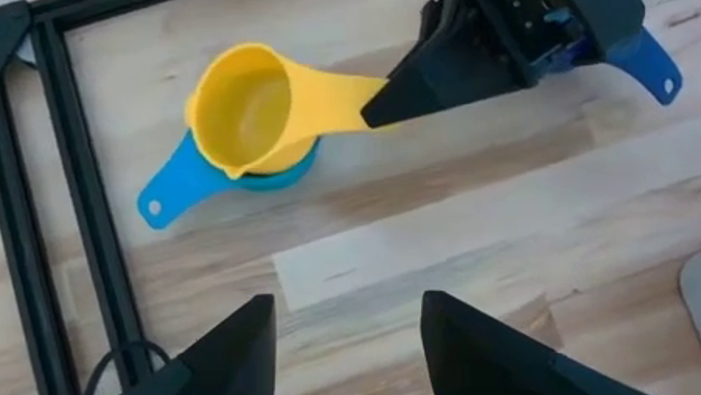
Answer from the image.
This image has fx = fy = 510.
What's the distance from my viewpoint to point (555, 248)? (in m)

The depth is 0.395 meters.

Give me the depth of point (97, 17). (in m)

Point (97, 17) sits about 0.398 meters away.

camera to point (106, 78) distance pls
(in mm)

The depth is 390 millimeters.

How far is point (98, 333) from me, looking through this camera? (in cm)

Depth: 34.3 centimeters.

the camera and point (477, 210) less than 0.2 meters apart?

no

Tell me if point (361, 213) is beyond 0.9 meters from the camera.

no

